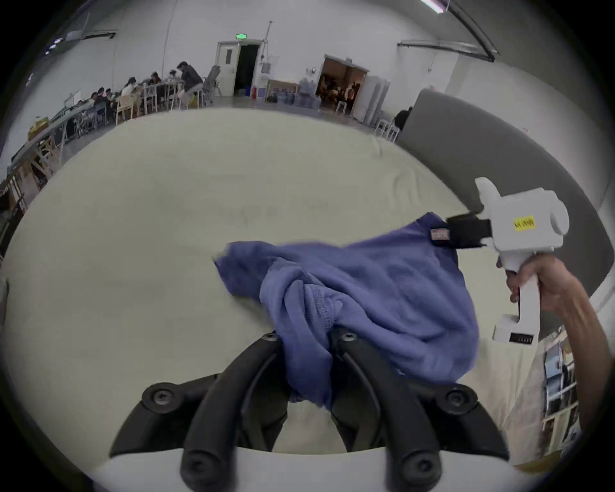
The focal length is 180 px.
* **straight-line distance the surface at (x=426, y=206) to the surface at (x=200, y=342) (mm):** 611
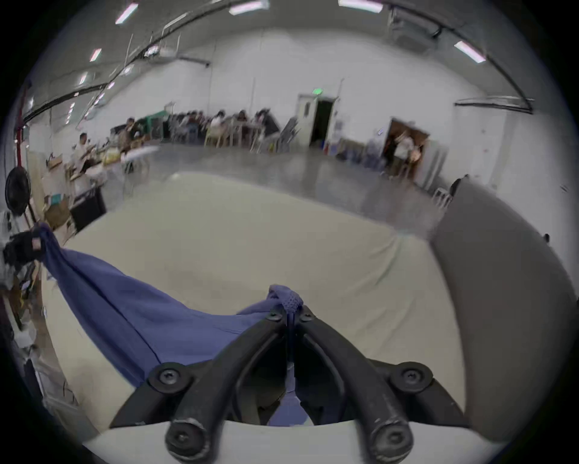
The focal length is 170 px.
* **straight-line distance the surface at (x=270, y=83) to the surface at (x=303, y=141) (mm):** 2785
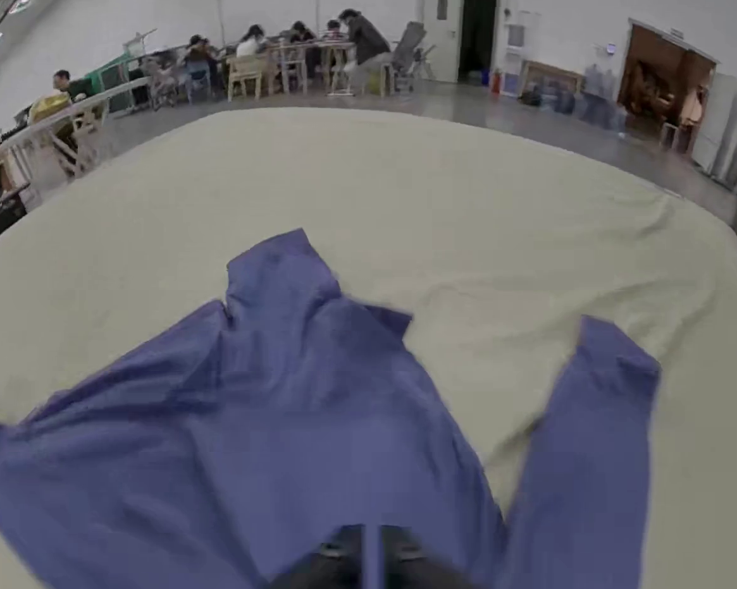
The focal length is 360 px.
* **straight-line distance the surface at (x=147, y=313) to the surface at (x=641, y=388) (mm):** 546
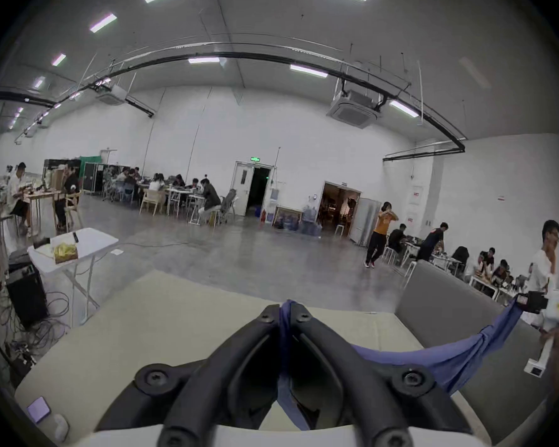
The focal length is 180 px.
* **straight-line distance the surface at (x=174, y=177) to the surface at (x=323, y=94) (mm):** 6402
